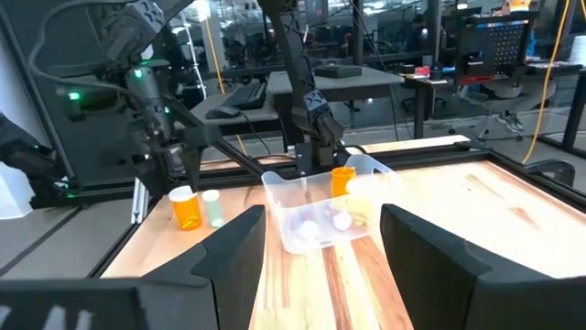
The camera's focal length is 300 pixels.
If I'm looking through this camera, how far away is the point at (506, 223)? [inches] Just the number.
17.5

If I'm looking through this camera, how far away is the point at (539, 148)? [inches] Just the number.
111.0

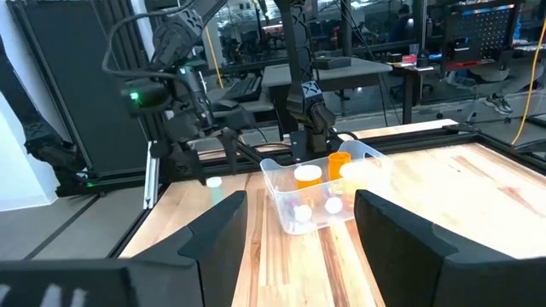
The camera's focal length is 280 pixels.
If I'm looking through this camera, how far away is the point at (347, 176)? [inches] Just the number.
16.8

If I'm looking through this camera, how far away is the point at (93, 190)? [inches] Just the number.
26.1

